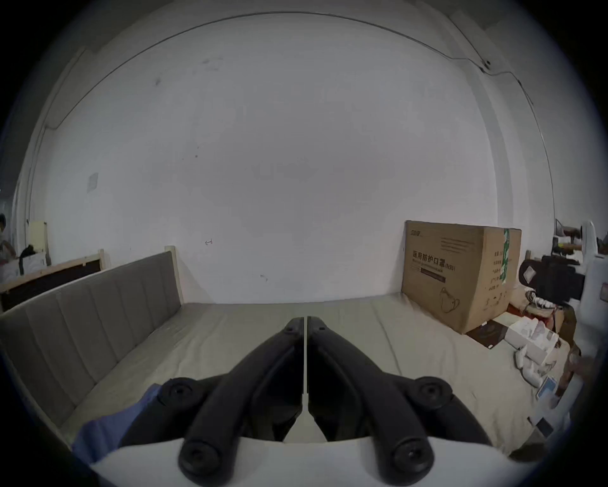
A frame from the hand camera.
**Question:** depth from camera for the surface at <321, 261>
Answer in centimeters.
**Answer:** I'd say 105.5 centimeters.

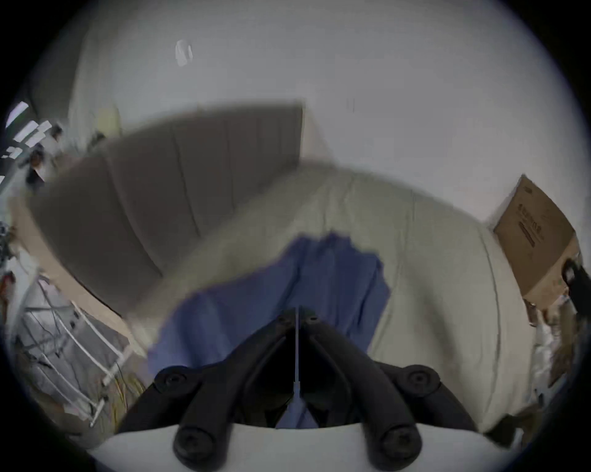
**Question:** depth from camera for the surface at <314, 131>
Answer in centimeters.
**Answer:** I'd say 91.6 centimeters.

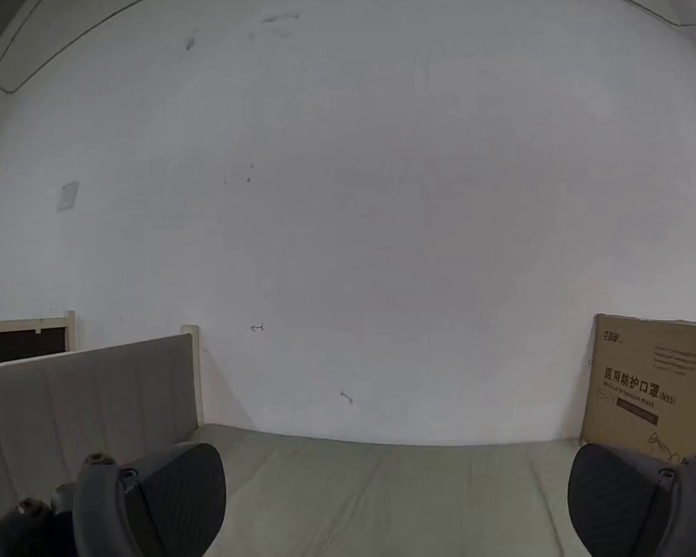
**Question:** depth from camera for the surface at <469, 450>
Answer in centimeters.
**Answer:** I'd say 88.9 centimeters.

